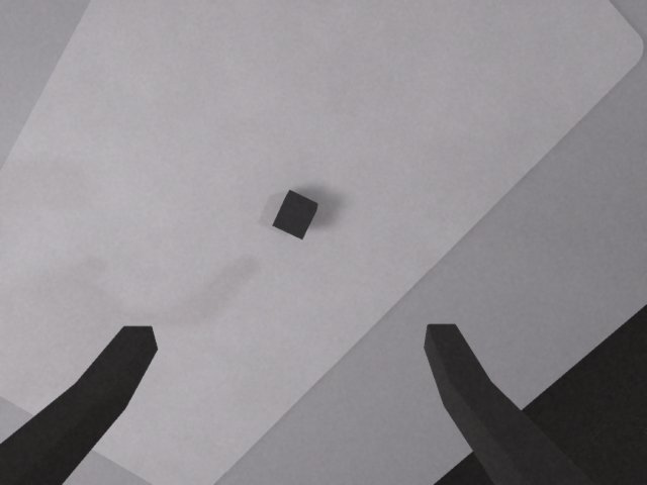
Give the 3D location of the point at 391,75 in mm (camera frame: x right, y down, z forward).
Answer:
(39, -95, 216)

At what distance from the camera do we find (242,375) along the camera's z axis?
0.936 ft

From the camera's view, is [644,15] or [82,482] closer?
[644,15]

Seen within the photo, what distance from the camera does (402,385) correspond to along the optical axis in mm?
287

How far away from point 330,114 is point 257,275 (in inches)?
4.50

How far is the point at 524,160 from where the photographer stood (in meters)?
0.23

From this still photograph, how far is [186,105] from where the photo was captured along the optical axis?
22.5 centimetres

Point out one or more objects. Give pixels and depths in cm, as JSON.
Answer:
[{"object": "cube", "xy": [295, 214], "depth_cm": 22.4}]

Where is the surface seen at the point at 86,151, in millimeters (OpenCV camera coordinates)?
(-146, -56, 235)

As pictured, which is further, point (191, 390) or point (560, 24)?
point (191, 390)

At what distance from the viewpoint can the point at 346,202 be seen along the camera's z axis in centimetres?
24.1

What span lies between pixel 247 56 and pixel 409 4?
0.305 feet

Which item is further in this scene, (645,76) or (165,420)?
(165,420)

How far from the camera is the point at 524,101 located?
0.22 m

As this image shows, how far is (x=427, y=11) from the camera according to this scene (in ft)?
0.68

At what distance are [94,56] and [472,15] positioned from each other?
0.696 ft

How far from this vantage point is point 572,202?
23.9cm
